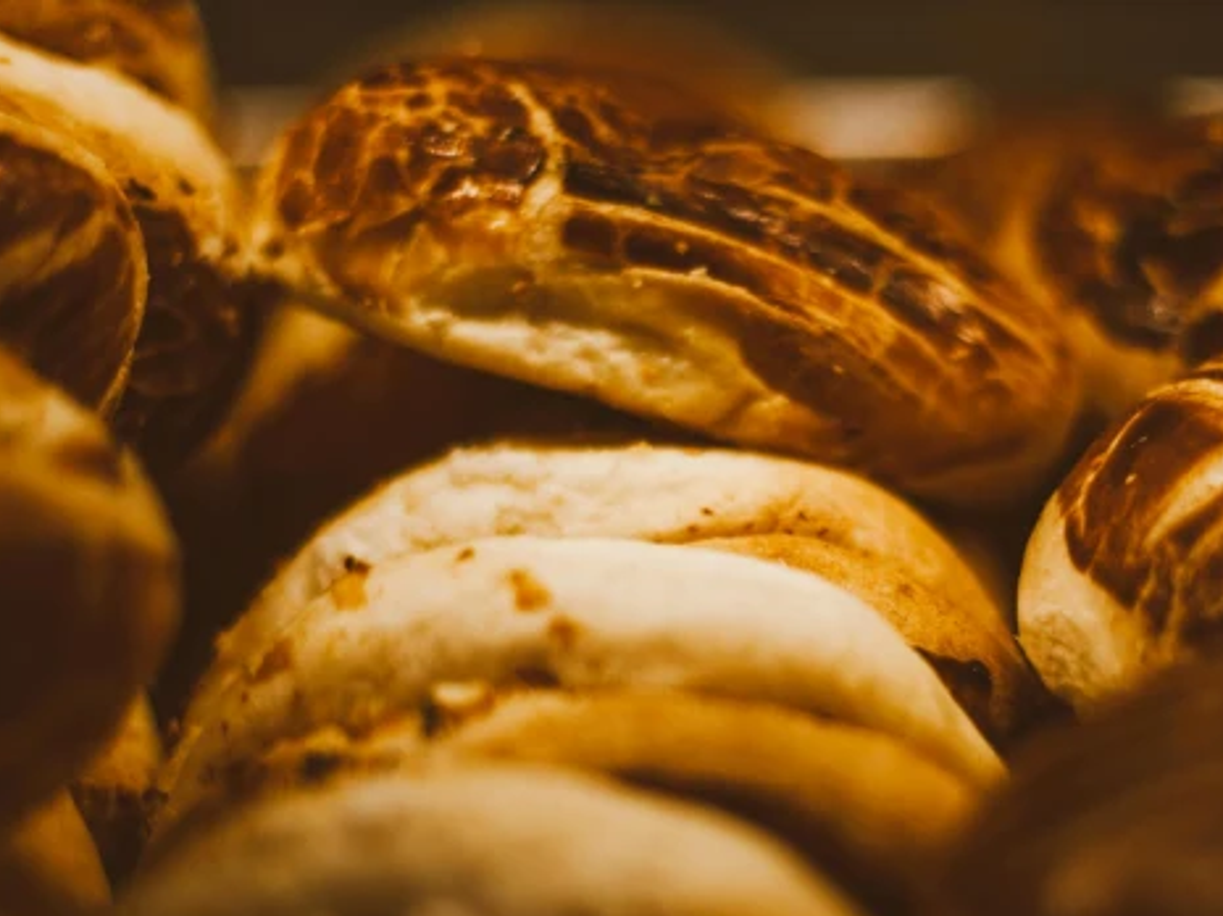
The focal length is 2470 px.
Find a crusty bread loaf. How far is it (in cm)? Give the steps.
Position in the image: (669, 272)
Edge pixels: (282, 146), (1071, 406)
Size in pixels = sqrt((1071 - 282)^2 + (406 - 146)^2) = 831 px
Physical size: about 12.2 cm
Depth = focal length * physical size / size in pixels = 2470 * 12.2 / 831 = 36.3 cm
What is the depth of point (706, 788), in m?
0.28
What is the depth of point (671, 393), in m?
0.36
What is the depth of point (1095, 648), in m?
0.34
